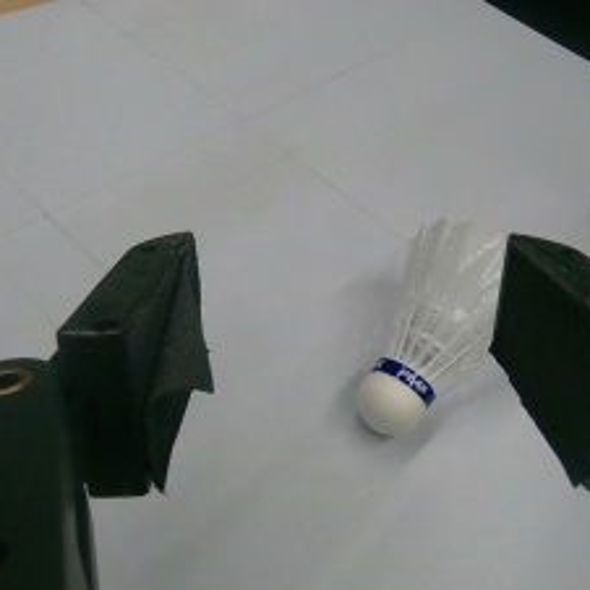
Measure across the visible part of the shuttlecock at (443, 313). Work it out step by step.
Real size ≈ 8.1 cm
Edges: (400, 433), (476, 225)
Size in pixels = √((476 - 400)² + (433 - 225)²) = 221 px
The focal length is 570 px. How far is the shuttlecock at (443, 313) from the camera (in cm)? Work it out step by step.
Depth = focal length × real size / size in pixels = 570 × 8.1 / 221 = 20.9 cm
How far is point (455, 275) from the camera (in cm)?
20.9
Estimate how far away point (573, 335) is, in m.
0.087
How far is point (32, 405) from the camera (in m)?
0.069
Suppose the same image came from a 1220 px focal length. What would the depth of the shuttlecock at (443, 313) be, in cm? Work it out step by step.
Depth = focal length × real size / size in pixels = 1220 × 8.1 / 221 = 44.7 cm
